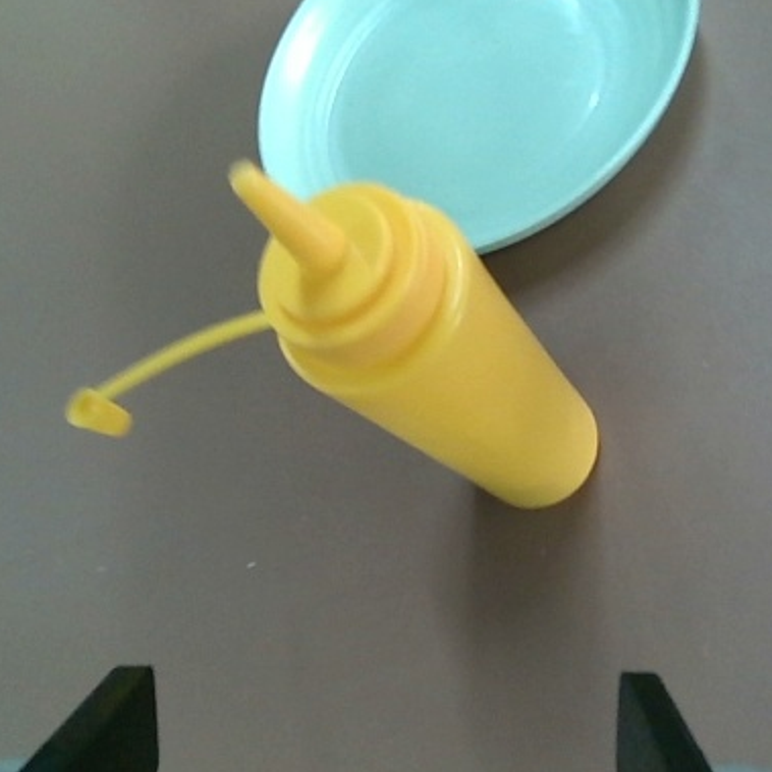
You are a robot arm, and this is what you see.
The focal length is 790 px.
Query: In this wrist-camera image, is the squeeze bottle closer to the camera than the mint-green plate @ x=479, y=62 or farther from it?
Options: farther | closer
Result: closer
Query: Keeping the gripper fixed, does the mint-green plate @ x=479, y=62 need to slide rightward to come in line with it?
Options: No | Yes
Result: No
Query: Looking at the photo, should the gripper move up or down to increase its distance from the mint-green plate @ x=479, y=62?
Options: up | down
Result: down
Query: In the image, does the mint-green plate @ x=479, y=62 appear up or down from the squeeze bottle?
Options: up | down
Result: up
